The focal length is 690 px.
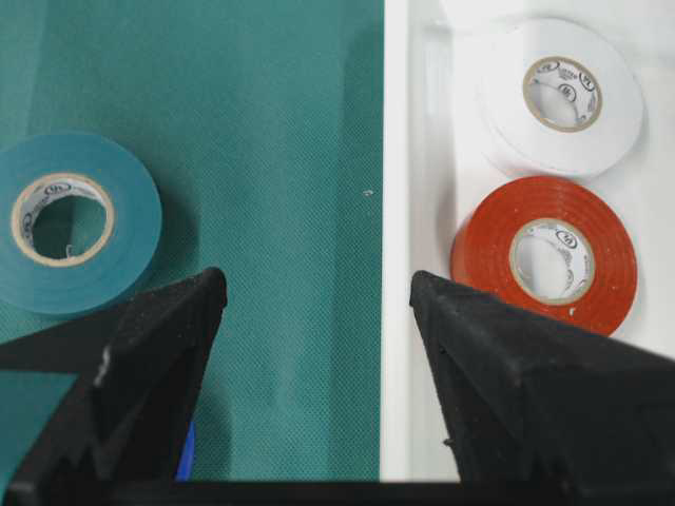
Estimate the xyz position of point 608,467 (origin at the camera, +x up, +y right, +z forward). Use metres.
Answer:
(-0.023, 0.031, 0.078)

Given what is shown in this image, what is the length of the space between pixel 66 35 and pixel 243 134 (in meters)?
0.088

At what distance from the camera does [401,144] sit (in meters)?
0.258

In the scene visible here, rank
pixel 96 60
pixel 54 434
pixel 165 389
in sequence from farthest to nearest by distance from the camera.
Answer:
pixel 96 60 > pixel 165 389 > pixel 54 434

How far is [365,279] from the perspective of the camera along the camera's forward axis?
287 millimetres

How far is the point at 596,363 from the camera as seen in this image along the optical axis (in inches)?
3.62

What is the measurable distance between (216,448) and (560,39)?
232mm

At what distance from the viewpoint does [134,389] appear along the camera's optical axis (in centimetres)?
9.9

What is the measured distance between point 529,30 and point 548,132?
51 millimetres

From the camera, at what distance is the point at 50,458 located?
0.077 m

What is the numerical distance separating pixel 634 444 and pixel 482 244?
0.203 metres

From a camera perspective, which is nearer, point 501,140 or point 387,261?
point 387,261

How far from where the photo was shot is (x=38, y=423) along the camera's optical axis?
7.8 cm

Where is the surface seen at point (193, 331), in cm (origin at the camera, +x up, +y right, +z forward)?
(-1.3, -2.6, 13.0)

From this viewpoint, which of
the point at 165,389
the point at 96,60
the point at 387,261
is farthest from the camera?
the point at 96,60

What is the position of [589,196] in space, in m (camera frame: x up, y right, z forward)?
(0.028, 0.108, 0.289)

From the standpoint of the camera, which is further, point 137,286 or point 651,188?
point 651,188

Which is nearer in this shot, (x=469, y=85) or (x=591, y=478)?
(x=591, y=478)

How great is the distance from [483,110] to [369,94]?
52 millimetres

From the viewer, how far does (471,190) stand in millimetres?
303

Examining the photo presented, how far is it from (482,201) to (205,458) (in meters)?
0.150

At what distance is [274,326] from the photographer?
0.277 metres

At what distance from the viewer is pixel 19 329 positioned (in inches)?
10.36
